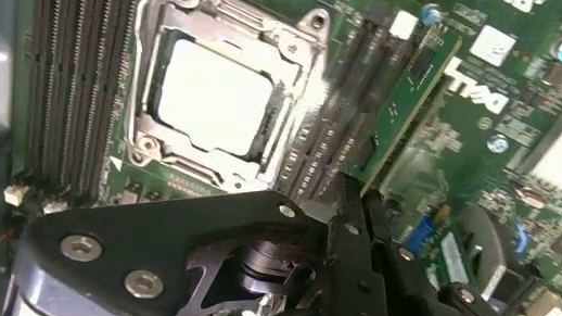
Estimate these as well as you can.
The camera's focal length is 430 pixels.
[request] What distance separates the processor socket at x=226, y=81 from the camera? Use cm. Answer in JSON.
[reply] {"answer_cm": 18.1}
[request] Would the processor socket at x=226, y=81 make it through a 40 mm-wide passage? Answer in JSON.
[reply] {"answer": false}
